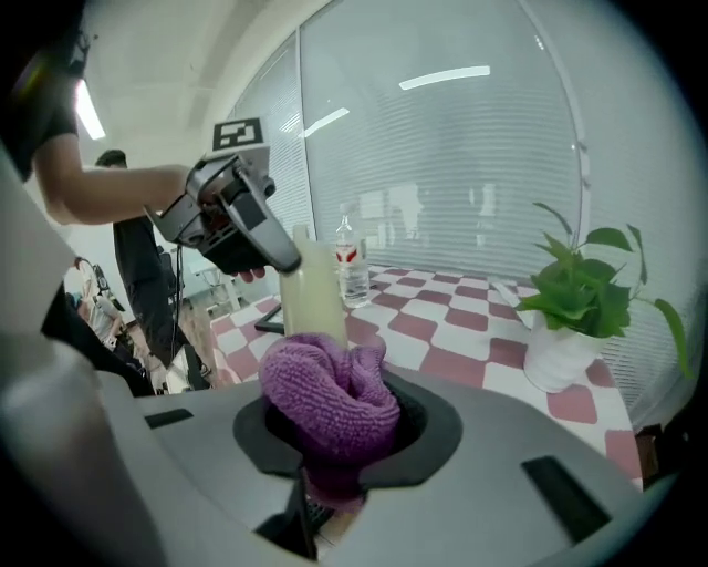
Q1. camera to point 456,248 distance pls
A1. 519 mm

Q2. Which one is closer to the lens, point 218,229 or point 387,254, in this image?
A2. Point 218,229

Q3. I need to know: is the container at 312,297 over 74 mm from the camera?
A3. Yes

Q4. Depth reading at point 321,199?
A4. 799 mm

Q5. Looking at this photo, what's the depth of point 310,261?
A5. 148 mm

